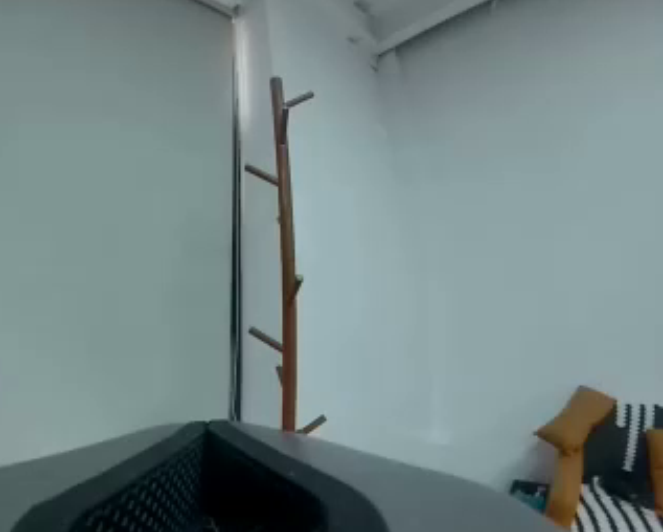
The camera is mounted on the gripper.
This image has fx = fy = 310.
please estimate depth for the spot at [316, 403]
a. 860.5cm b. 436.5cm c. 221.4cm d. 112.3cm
d
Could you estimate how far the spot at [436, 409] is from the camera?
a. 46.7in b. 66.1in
b
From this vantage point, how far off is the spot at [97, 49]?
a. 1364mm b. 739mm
b
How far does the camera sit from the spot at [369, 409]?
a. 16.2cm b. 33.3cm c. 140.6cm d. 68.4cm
c
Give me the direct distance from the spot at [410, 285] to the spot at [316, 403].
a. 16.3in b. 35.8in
b
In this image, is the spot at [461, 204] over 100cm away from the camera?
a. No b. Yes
b
